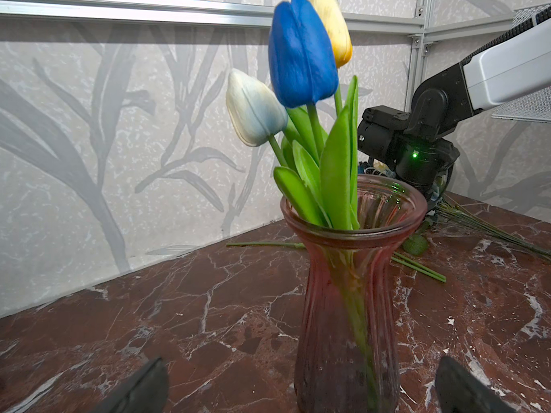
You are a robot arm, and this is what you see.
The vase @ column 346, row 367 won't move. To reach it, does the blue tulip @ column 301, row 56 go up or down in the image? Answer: Down
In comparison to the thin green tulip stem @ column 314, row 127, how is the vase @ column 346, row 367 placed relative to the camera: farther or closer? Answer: Farther
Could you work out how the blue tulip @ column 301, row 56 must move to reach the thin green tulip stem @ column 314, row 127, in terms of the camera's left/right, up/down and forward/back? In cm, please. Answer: Right 0.7 centimeters, down 1.7 centimeters, forward 3.2 centimeters
